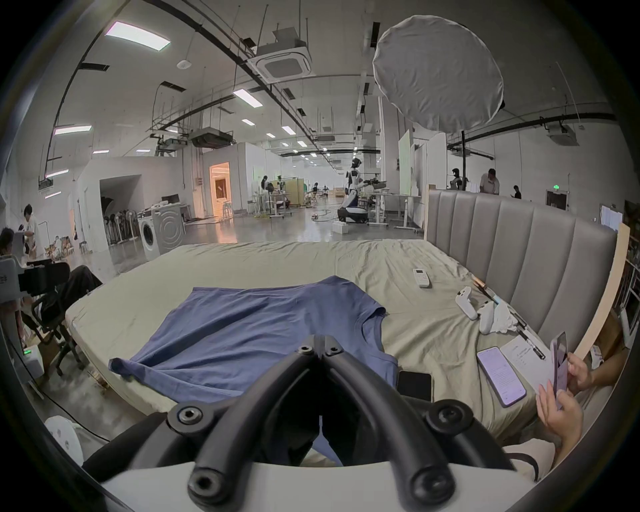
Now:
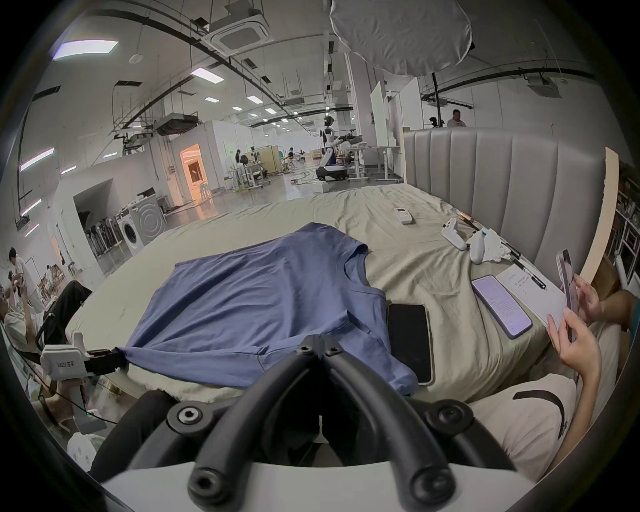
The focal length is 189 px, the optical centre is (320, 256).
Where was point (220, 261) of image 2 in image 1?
[240, 297]
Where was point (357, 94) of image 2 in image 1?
[385, 139]
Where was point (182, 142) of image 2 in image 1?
[213, 158]
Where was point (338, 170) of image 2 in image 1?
[359, 212]
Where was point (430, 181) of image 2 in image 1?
[450, 241]
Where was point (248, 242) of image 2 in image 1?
[269, 282]
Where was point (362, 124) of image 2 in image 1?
[387, 169]
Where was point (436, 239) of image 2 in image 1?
[449, 307]
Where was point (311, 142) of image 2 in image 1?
[336, 179]
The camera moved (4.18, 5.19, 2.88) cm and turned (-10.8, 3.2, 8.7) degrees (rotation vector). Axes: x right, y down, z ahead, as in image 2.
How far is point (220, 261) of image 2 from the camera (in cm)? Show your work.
In image 1: (240, 297)
Lens distortion: too large to triangulate
Depth by eye ≈ 56.7 cm
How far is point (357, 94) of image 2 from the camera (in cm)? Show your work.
In image 1: (385, 139)
Lens distortion: too large to triangulate
Depth by eye ≈ 414.7 cm
